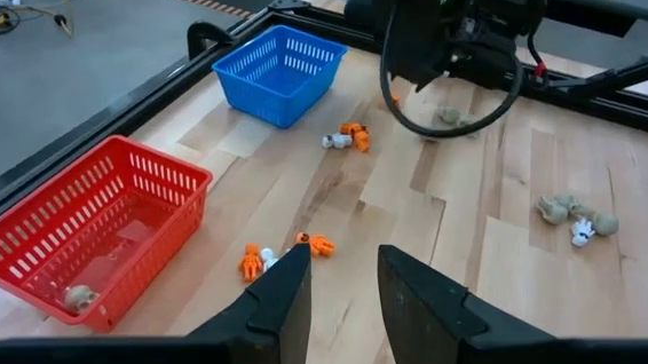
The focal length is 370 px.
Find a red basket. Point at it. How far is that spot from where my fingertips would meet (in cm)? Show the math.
Where the fingertips would meet: pixel (346, 260), depth ≈ 11.0 cm
Red basket: pixel (96, 230), depth ≈ 33.7 cm
Forward = object depth - fingertip depth = 33.7 - 11.0 = 22.7 cm
Right of the fingertips ≈ -20.7 cm
Down from the fingertips ≈ 1.3 cm
Distance = √(forward² + right² + down²) = √(22.7² + (-20.7)² + 1.3²) = 30.7 cm
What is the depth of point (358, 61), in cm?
59.2
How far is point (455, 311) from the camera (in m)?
0.07
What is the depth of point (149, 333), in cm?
28.2
